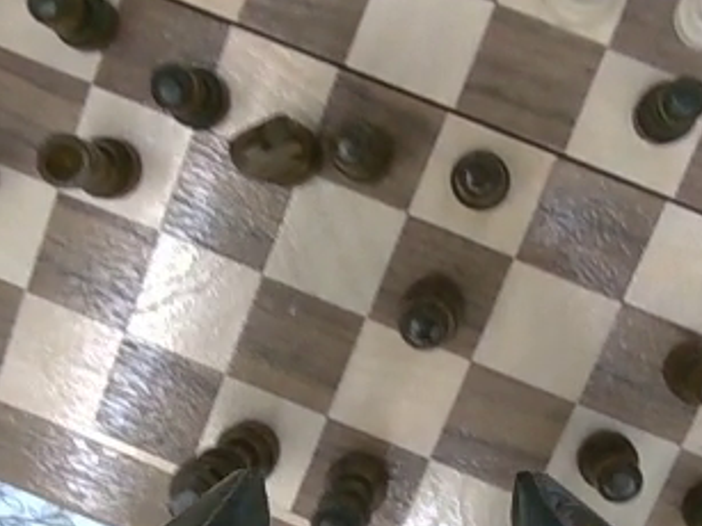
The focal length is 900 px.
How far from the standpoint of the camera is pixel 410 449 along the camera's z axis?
24.3 centimetres

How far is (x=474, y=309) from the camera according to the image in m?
0.24

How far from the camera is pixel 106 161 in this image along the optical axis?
236 millimetres

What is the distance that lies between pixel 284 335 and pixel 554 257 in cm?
7.6

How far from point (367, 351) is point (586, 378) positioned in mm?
60

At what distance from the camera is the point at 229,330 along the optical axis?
249mm

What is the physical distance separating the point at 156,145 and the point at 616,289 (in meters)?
0.13

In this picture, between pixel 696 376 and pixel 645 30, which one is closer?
pixel 696 376

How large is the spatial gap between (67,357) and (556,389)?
0.14 m

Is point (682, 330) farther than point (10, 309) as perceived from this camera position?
No

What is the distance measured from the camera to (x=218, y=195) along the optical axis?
0.814ft

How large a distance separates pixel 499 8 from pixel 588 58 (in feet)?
0.09

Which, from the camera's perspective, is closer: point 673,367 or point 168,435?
point 673,367

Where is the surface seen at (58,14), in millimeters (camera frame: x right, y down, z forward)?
(-70, -58, 226)

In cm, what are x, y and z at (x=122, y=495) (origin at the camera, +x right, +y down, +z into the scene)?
(-6.6, 6.7, 25.5)

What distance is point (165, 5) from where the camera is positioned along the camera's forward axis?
0.814 ft

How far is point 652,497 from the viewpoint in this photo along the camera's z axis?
235mm

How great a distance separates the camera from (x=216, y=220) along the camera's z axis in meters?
0.25

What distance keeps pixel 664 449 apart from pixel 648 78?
0.10m

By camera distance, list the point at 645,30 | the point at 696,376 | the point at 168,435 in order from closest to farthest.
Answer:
the point at 696,376, the point at 645,30, the point at 168,435

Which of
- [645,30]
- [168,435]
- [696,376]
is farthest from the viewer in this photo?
[168,435]

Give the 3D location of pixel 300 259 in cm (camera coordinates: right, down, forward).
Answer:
(-1.3, 0.0, 24.6)

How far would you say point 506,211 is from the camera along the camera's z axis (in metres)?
0.24
